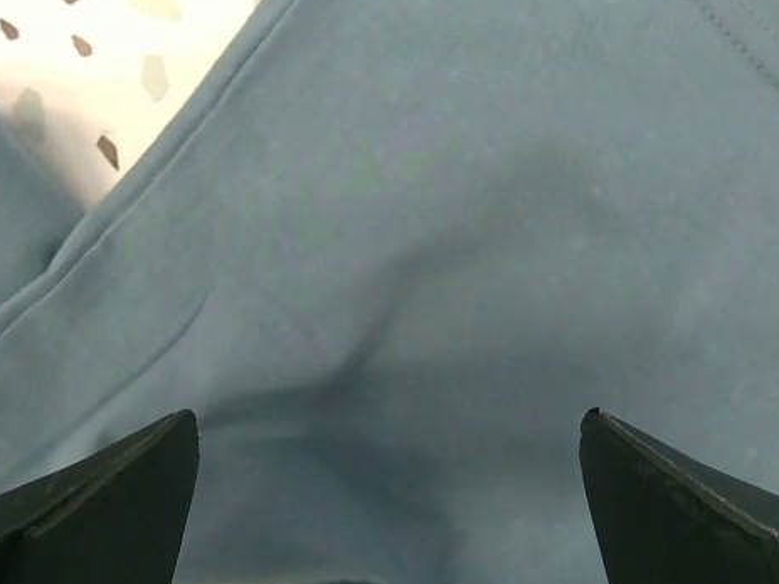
**Question:** Quick sanity check: is the cloth at (490, 189) closer than 0.2 m to the end effector tips?
**Answer:** Yes.

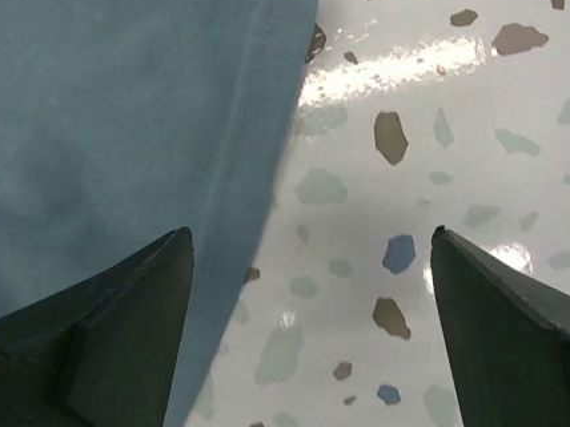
**Question:** Quick sanity check: is the cloth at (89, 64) closer than 0.23 m to the end effector tips?
**Answer:** Yes.

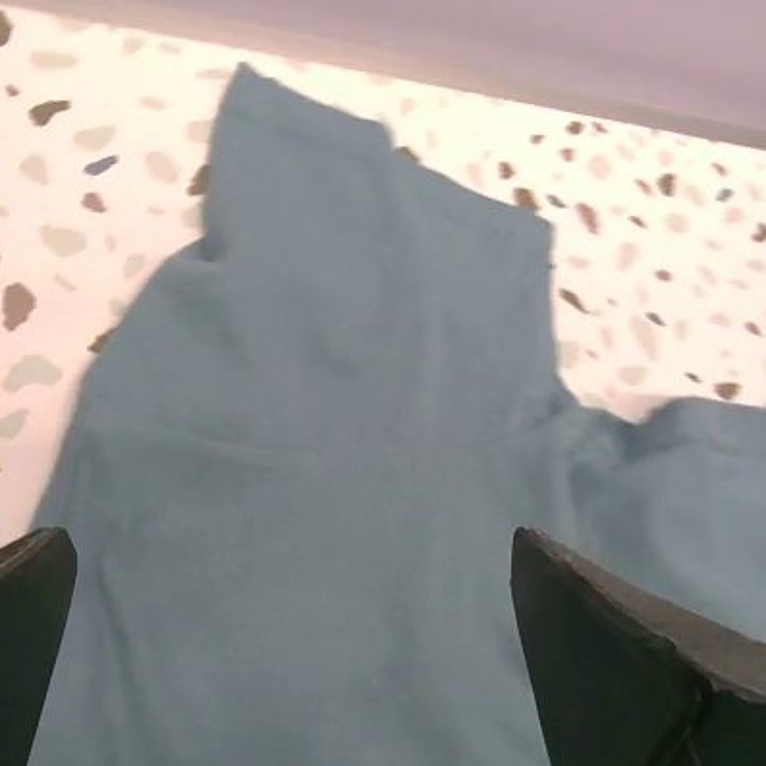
**Question:** Quick sanity check: is the cloth at (325, 417) closer than 0.3 m to the end effector tips?
**Answer:** Yes.

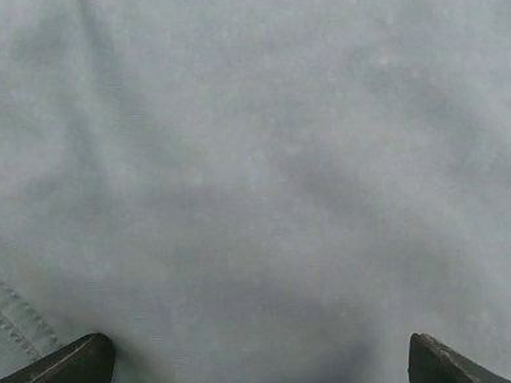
**Question:** Quick sanity check: is the cloth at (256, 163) closer than 0.1 m to the end effector tips?
**Answer:** Yes.

